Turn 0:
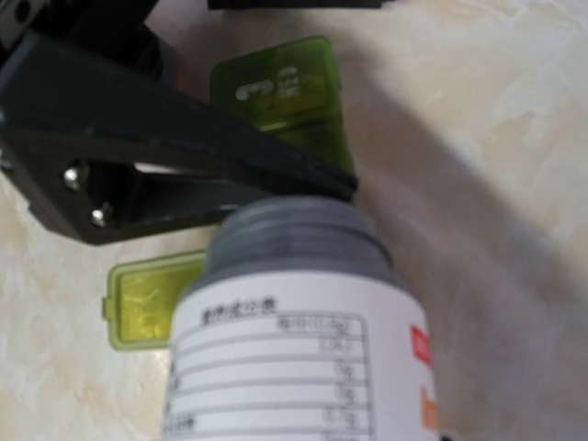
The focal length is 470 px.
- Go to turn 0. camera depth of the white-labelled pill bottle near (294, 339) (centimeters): 6.6
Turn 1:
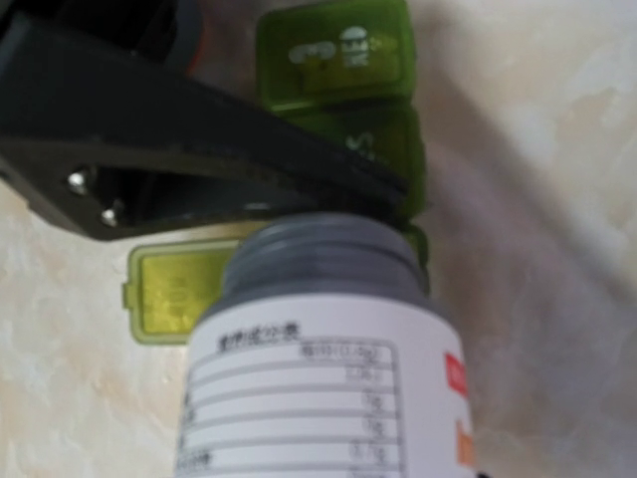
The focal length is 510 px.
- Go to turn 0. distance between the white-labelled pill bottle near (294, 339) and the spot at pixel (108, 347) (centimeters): 12.5
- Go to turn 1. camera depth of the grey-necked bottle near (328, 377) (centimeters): 6.6
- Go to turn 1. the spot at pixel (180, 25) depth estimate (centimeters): 16.5
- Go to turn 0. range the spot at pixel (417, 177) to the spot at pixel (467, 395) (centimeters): 6.7
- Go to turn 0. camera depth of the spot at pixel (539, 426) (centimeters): 11.6
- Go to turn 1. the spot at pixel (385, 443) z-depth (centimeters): 6.2
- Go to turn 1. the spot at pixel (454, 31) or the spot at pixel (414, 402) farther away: spot at pixel (454, 31)
